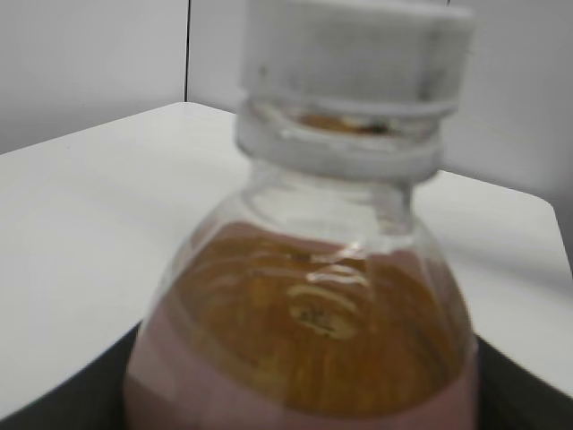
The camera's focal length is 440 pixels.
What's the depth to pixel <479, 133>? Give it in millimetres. Roughly 583 millimetres.
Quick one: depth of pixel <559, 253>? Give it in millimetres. Roughly 447 millimetres.
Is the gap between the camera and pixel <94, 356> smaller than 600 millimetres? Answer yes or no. Yes.
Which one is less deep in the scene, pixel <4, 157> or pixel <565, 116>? Pixel <4, 157>.
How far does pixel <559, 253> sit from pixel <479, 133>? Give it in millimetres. Roughly 197 millimetres.
